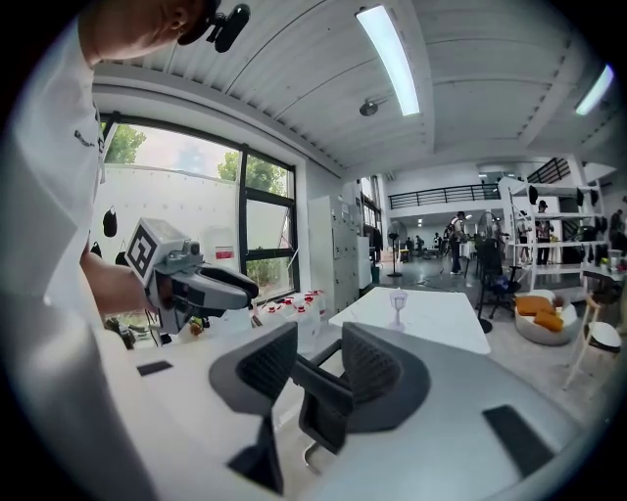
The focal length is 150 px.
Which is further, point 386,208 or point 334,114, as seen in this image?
point 386,208

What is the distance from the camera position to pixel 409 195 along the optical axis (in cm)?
387.1

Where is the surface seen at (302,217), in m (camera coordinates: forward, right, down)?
(2.323, -0.277, -0.500)

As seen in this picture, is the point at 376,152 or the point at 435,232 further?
the point at 435,232

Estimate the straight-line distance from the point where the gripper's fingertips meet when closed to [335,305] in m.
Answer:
2.071

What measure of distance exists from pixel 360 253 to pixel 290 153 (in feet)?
6.831

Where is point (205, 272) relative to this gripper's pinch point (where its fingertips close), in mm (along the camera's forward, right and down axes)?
(91, -173, -16)

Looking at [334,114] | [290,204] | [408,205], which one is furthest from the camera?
[408,205]

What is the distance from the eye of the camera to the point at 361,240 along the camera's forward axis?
273.2 cm

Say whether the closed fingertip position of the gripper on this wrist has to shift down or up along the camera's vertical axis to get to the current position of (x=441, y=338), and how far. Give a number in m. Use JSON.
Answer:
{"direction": "down", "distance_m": 0.297}

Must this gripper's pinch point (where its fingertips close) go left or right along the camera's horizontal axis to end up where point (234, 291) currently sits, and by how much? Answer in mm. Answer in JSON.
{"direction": "left", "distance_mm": 97}

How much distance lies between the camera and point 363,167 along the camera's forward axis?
2844 millimetres

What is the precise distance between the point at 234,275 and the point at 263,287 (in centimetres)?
203.2

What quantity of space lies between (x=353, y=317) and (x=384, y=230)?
13.739 feet

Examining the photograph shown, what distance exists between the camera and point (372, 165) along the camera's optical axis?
106.74 inches

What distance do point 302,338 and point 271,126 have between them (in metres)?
2.588

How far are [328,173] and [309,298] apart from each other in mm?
2409

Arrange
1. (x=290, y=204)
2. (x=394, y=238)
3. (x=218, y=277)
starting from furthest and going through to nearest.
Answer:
(x=394, y=238)
(x=290, y=204)
(x=218, y=277)

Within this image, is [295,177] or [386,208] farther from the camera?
[386,208]

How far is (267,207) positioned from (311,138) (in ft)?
4.422

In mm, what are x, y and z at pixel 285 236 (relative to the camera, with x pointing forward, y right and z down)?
(2372, -556, -206)

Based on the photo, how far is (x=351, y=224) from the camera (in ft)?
8.046

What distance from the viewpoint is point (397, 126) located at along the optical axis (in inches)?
67.32

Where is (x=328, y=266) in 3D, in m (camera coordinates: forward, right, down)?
(2.040, 0.128, 0.249)

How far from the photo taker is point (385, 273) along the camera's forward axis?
3.757 m

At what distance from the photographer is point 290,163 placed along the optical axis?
2.318m

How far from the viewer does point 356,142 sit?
2186 mm
